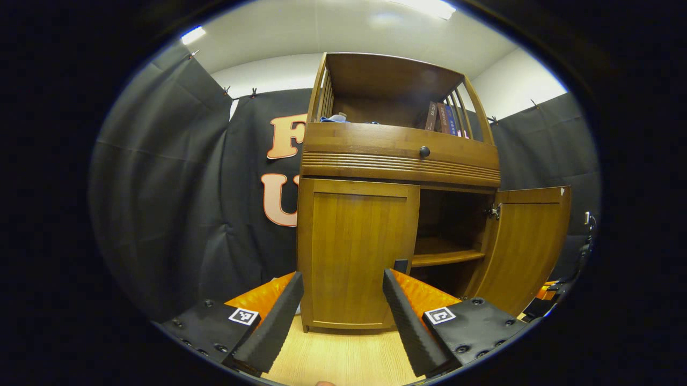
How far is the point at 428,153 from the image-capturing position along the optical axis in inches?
12.87

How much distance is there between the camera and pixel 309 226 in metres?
0.36

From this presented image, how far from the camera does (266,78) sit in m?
0.84

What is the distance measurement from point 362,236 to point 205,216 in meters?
0.83

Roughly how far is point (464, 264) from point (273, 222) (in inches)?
35.17

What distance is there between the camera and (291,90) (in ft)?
2.74

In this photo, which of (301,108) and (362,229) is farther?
(301,108)

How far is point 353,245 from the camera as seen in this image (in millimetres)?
357

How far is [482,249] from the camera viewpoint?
0.35 meters

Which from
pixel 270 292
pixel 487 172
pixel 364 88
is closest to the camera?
pixel 270 292

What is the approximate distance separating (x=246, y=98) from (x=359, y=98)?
735mm

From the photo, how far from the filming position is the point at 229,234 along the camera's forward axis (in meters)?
0.78

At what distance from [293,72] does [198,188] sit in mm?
1018

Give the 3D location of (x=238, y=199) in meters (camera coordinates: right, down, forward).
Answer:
(-0.561, 0.024, 0.805)

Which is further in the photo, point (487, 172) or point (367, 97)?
point (367, 97)

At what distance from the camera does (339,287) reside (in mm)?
363

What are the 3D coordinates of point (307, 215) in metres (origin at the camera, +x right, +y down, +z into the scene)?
(-0.076, 0.049, 0.365)

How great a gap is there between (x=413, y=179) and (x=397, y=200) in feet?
0.20

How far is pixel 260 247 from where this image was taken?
0.85 meters

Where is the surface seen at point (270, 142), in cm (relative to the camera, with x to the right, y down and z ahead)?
(-39.9, -33.0, 84.4)

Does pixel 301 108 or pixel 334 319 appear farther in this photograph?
pixel 301 108

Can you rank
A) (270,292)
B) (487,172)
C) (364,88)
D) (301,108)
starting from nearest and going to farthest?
(270,292) → (487,172) → (364,88) → (301,108)
